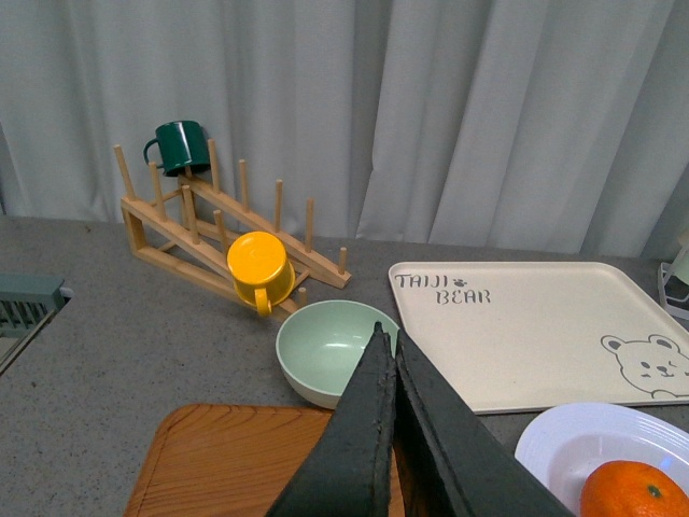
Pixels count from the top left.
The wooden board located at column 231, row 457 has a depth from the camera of 38.1 cm.
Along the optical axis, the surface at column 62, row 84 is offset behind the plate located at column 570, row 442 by 21.7 cm.
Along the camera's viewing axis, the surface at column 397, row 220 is 72.4 cm out.
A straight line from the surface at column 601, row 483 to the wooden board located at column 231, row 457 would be 30.7 cm long.
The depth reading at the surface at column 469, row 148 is 63.8 cm.
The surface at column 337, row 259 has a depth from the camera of 68.4 cm.
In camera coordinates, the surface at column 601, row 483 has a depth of 33.8 cm.
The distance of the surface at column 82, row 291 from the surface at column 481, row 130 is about 60.4 cm.
